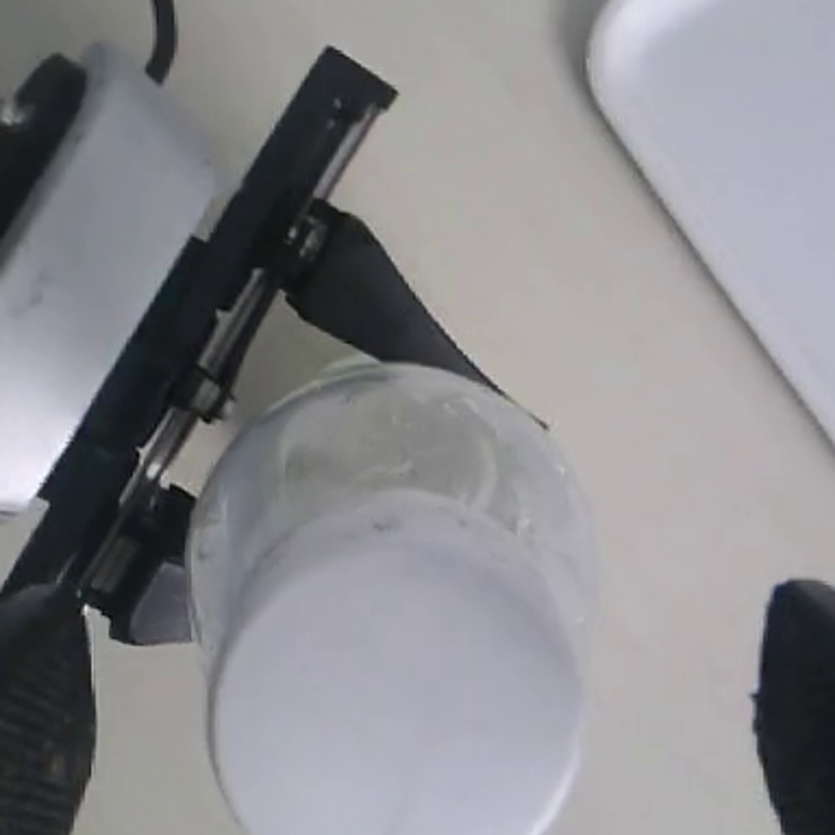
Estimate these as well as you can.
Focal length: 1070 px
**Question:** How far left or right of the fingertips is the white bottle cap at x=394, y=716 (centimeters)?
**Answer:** left: 0.4 centimeters

